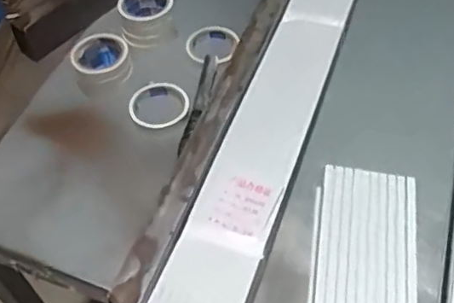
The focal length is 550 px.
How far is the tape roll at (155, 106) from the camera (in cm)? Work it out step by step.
Edge pixels: (127, 106), (190, 106)
Actual span ≈ 9.8 cm
Apparent span = 190 − 127 = 63 px
Distance = focal length × actual span ÷ apparent span = 550 × 9.8 ÷ 63 = 85.6 cm
